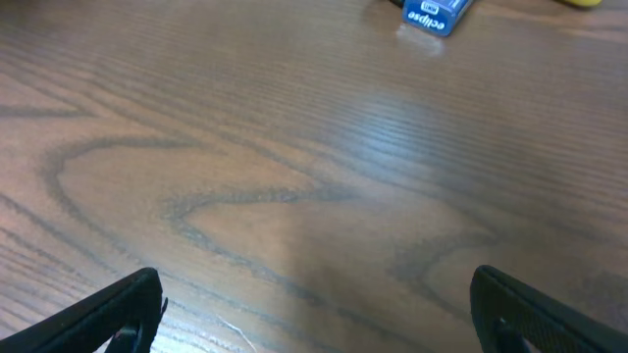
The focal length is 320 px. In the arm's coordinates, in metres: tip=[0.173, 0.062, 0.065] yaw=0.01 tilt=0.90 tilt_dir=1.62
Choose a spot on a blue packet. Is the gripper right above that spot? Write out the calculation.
Blue packet: pixel (433, 15)
Where the gripper would land: (318, 310)
Offset right in the image ≈ 0.085 m
Offset up in the image ≈ 0.199 m
Image right, in the arm's axes = (cos(yaw), sin(yaw)) = (cos(0.01), sin(0.01)) = (1.000, 0.010)
Image up, in the arm's axes = (-sin(yaw), cos(yaw)) = (-0.010, 1.000)
Move = offset right × image right + offset up × image up = 0.085 × (1.000, 0.010) + 0.199 × (-0.010, 1.000) = (0.083, 0.200) m
Goal = tip + move = (0.173, 0.062) + (0.083, 0.200) = (0.256, 0.262) m
Distance to move = √(0.083² + 0.200²) = 0.217 m
Lined up (within 0.02 m)? 0.217 ≥ 0.02, so no
